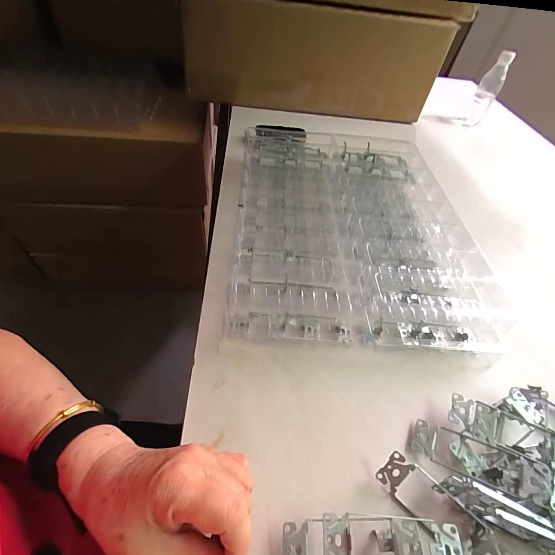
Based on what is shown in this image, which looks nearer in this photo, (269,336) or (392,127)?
(269,336)

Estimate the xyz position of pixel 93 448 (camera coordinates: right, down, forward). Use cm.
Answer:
(-14.9, 13.9, 24.4)

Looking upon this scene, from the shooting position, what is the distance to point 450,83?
95.0 cm

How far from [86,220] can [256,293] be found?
2.799 ft

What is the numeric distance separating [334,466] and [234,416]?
0.107m

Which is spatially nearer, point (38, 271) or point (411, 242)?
point (411, 242)

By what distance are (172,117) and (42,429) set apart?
39.11 inches

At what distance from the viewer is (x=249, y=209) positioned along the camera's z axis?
47.9 centimetres

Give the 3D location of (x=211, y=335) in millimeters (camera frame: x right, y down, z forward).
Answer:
(-80, 70, 364)

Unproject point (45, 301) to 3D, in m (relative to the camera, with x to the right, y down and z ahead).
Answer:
(-0.921, 0.095, 1.190)

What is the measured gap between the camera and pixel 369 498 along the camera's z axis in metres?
0.273

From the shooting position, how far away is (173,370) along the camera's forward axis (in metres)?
1.295

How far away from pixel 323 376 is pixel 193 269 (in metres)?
0.945

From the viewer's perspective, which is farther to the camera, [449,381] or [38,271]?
[38,271]

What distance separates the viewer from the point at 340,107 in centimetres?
90.4

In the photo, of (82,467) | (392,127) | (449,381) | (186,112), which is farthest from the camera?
(186,112)

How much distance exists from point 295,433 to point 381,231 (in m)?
0.311

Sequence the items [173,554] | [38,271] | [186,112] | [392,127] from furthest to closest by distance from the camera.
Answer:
[38,271] → [186,112] → [392,127] → [173,554]

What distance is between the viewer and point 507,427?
12.57 inches

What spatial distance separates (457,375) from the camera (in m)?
0.361

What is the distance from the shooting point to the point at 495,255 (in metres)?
0.512

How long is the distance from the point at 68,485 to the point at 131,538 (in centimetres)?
7.0

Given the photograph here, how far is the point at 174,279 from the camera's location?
1227 mm
